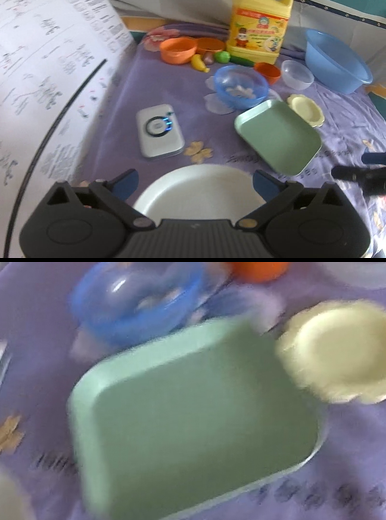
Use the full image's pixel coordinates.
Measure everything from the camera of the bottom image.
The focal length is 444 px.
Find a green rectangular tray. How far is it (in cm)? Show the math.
Pixel: (190, 423)
Opposite edges: (77, 464), (292, 380)
Apparent span = √((292 - 77)² + (464 - 380)²) = 231 px
True span ≈ 14.1 cm
Distance from the camera = focal length × true span / apparent span = 444 × 14.1 / 231 = 27.1 cm
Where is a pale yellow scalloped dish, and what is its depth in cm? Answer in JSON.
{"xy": [351, 352], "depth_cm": 29.7}
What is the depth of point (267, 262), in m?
0.33
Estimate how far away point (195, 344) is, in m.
0.32
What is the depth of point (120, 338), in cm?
30.4
